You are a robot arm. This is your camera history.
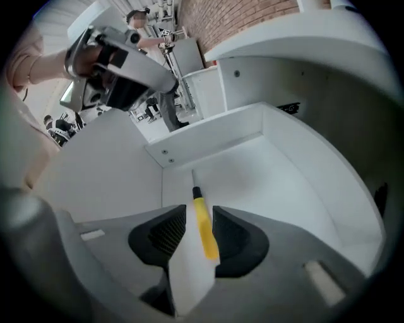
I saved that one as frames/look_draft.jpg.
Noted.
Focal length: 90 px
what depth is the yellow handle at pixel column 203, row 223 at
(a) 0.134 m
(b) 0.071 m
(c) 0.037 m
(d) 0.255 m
(a)
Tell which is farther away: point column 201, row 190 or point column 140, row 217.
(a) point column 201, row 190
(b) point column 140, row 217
(a)
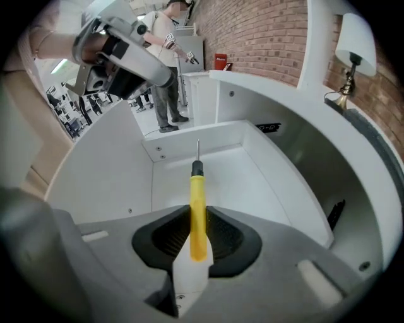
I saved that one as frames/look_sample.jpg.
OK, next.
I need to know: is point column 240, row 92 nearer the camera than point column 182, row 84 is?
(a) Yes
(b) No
(a)
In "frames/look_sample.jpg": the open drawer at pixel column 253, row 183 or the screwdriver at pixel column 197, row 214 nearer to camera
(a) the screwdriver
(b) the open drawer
(a)
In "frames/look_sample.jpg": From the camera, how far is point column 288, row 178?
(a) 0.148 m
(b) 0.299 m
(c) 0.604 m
(a)
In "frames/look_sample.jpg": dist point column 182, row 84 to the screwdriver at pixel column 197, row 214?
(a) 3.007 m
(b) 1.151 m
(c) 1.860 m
(c)
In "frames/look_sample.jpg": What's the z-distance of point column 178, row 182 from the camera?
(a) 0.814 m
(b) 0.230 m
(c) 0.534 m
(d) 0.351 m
(b)
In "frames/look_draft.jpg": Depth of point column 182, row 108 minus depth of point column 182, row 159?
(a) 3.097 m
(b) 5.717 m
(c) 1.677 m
(c)
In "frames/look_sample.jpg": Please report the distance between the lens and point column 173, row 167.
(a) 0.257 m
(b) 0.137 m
(a)
